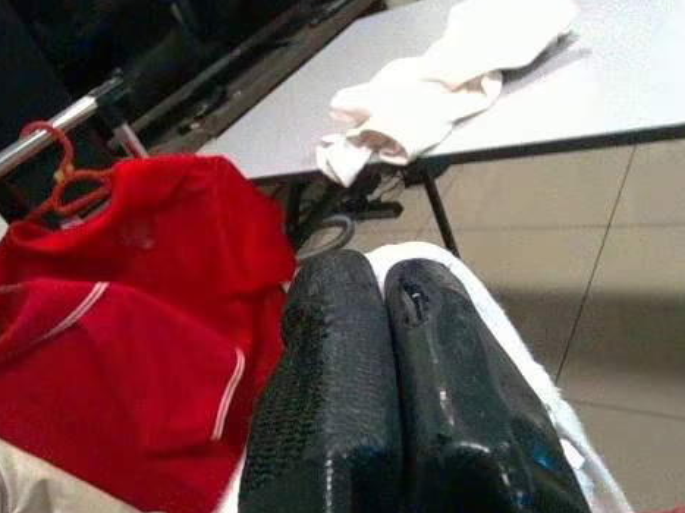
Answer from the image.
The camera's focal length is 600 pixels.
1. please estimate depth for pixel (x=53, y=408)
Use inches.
24.6 inches.
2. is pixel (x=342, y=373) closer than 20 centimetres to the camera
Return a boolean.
True
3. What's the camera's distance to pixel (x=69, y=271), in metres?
0.692 metres.
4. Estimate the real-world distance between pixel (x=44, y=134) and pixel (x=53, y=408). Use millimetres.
298 millimetres.
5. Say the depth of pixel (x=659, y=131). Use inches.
19.7 inches.
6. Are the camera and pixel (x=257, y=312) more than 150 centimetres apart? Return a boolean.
False
